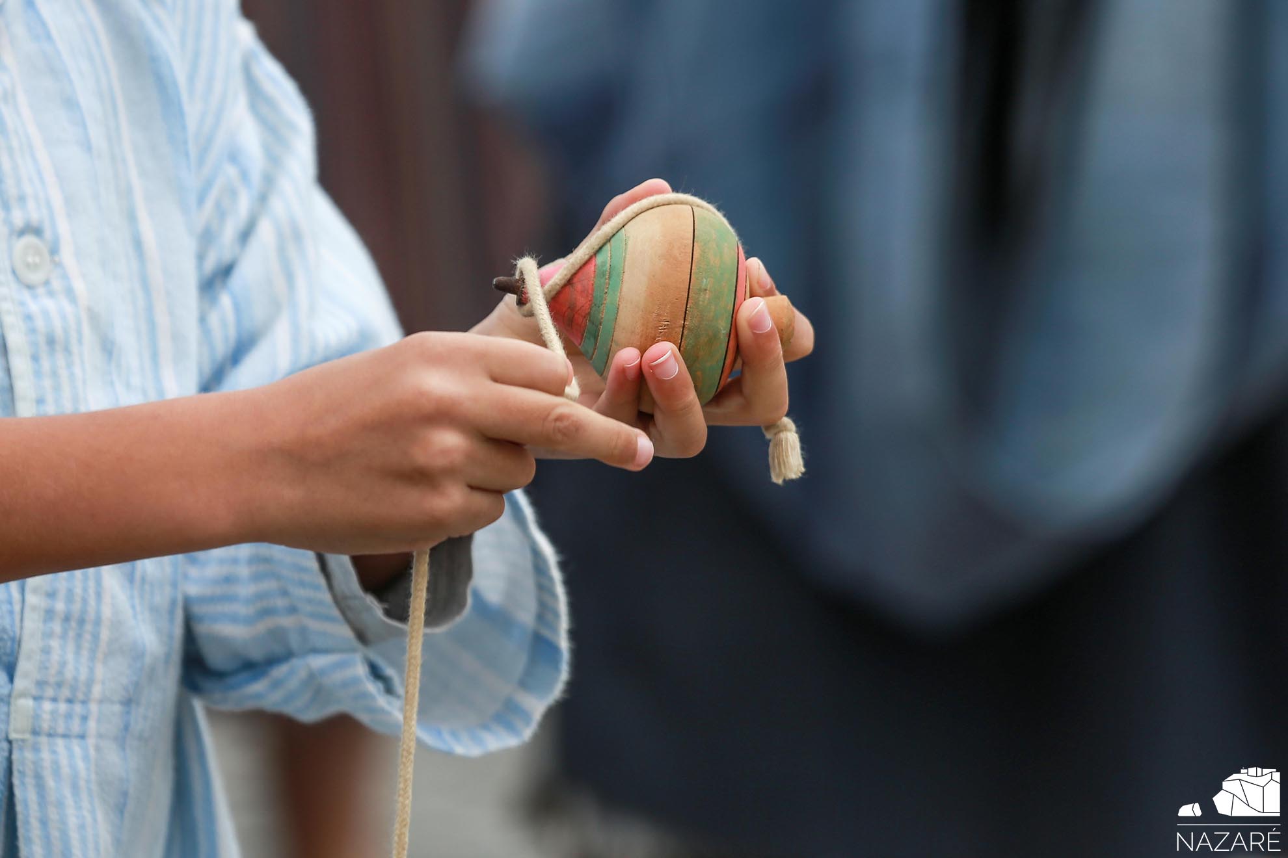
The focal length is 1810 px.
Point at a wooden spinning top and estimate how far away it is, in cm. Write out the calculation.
Location: (658, 290)
Edge pixels: (494, 282), (790, 303)
Size in pixels = sqrt((790 - 494)^2 + (303 - 282)^2) = 297 px
Actual size ≈ 8.0 cm
Depth = focal length * actual size / size in pixels = 1810 * 8.0 / 297 = 48.8 cm
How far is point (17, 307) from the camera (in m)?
0.49
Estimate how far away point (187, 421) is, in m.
0.43
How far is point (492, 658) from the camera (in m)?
0.59
